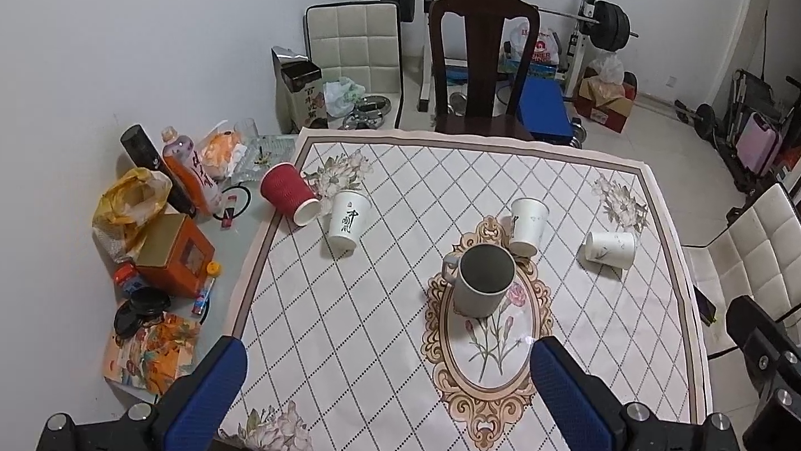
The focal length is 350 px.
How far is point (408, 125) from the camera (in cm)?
190.7
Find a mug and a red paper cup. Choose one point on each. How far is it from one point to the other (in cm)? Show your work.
Mug: pixel (482, 278), depth ≈ 48.8 cm
Red paper cup: pixel (286, 189), depth ≈ 61.5 cm
Difference across the image ≈ 35.7 cm
Depth difference = 61.5 − 48.8 = 12.7 cm
Straight-line distance = √(difference across the image² + depth difference²) = √(35.7² + 12.7²) = 37.9 cm
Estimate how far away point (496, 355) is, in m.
0.486
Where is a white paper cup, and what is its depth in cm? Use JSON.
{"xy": [528, 212], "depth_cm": 55.8}
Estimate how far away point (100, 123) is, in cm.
44.6
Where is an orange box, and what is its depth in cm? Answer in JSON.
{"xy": [174, 258], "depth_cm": 50.5}
